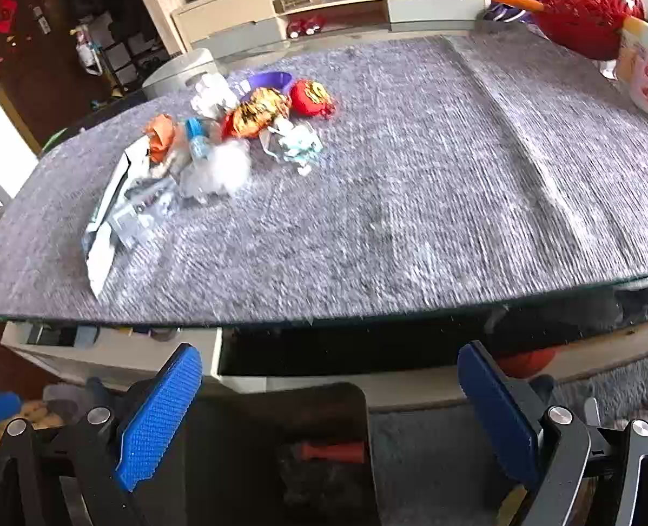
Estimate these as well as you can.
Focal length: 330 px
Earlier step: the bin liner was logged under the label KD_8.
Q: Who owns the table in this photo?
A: The photo can't tell.
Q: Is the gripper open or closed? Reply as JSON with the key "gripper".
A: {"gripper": "open"}
Q: What distance is there between the spot at pixel 209,45 and the point at pixel 333,451?
A: 1688mm
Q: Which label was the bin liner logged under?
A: KD_8
Q: Which has the larger depth value, the spot at pixel 488,81 or the spot at pixel 430,417?
A: the spot at pixel 430,417
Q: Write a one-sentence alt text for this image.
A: A two-jawed gripper with blue pads faces a cloth-covered table holding a small pile of wrappers and other litter, with a dark bin below.
Q: Give me the range from the camera to the point at pixel 333,451.
A: 422mm
